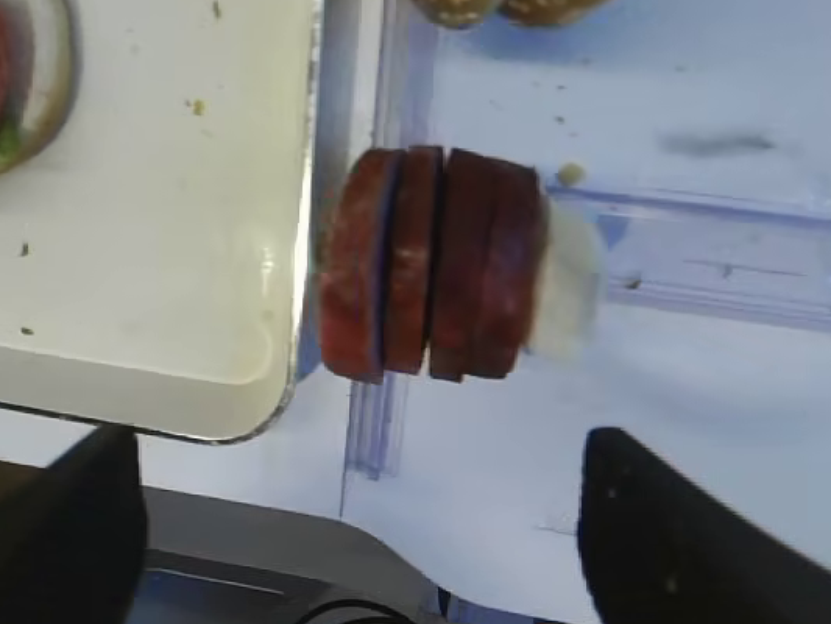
For alignment with the meat patties seen at x=410, y=265, the direction of travel is right.
Measured along the approach axis, the fingertips are short of the meat patties seen at x=410, y=265 by 0.07 m.
The lateral shift required before the jaws line up with the tray seen at x=142, y=376 is 0.08 m to the left.
The along-axis distance from the fingertips to the tray seen at x=142, y=376 works out to 0.14 m.
